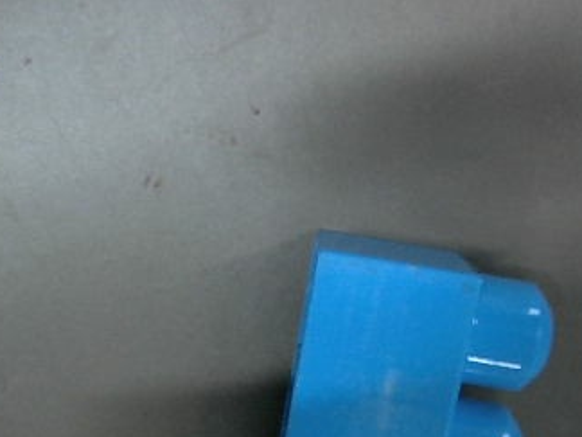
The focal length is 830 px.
<question>From the camera, how far is point x=198, y=313? Tell me briefly.</question>
<answer>Its depth is about 220 millimeters.</answer>
<question>At what distance from the camera does point x=288, y=56 appear? Tell me briefly.</question>
<answer>211 millimeters or so.</answer>
<question>Report the depth value at point x=442, y=78. Tell me briefly.</question>
<answer>211 millimeters or so.</answer>
<question>is the camera less than 100 millimeters away from point x=396, y=58
True or false?</question>
<answer>false</answer>
